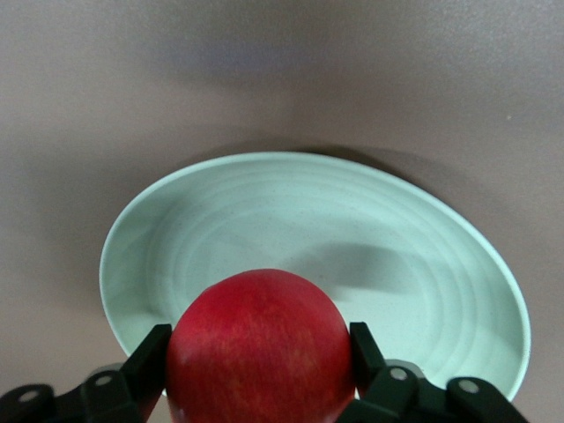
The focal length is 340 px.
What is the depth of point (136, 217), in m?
0.169
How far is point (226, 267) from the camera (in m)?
0.189
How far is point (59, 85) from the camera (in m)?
0.162
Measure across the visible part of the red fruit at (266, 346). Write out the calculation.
True size: about 7.0 cm
Edge pixels: (169, 346), (350, 346)
Size in pixels = 350 - 169 = 181 px
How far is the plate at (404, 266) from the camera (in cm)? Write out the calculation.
True size: about 18.9 cm
Edge pixels: (106, 240), (519, 289)
Size in pixels = sqrt((519 - 106)^2 + (289 - 240)^2) = 416 px
Distance = focal length * true size / size in pixels = 340 * 18.9 / 416 = 15.4 cm
